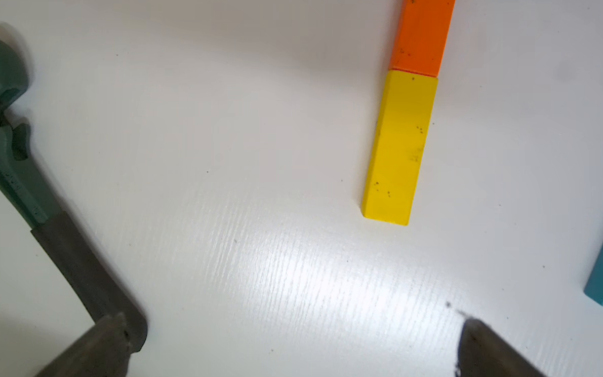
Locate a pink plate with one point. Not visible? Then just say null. null
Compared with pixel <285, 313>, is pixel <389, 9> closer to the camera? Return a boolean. true
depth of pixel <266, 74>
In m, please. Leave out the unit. 0.220
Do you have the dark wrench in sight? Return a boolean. true
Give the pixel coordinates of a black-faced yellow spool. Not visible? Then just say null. null
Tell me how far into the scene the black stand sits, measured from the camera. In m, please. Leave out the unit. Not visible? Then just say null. null
